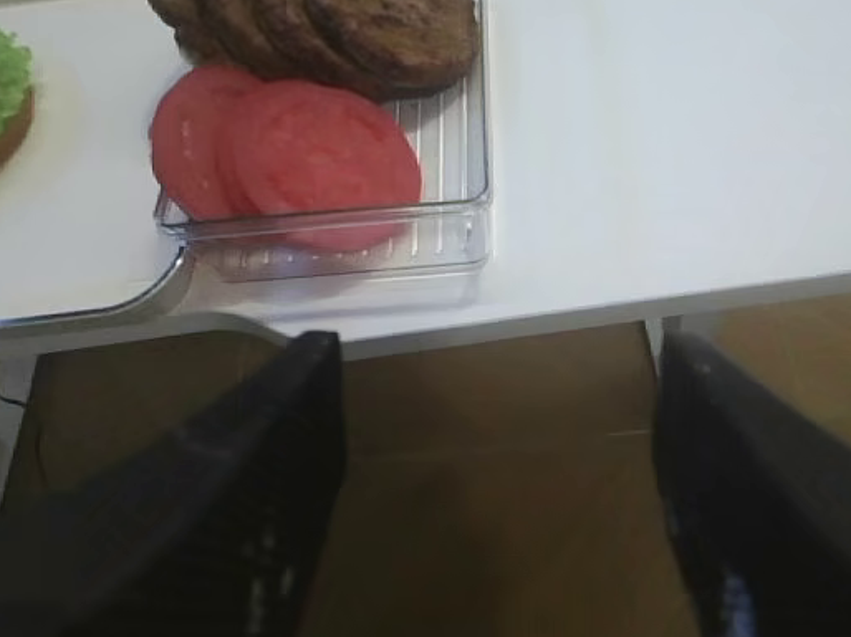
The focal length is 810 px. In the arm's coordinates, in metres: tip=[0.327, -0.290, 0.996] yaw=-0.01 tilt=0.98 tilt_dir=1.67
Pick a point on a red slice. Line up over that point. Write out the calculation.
Red slice: pixel (194, 108)
Where the gripper would land: (581, 602)
Error right in the picture: about -0.147 m
Error up in the picture: about 0.183 m
Picture right, in the arm's axes = (cos(yaw), sin(yaw)) = (cos(-0.01), sin(-0.01)) = (1.000, -0.010)
Picture up, in the arm's axes = (-sin(yaw), cos(yaw)) = (0.010, 1.000)
Move = error right * picture right + error up * picture up = -0.147 * (1.000, -0.010) + 0.183 * (0.010, 1.000) = (-0.145, 0.184) m
Goal = tip + move = (0.327, -0.290) + (-0.145, 0.184) = (0.182, -0.106) m
Length of the move = sqrt((-0.145)^2 + 0.184^2) = 0.234 m
Already lined up (within 0.02 m)? 0.234 >= 0.02, so no
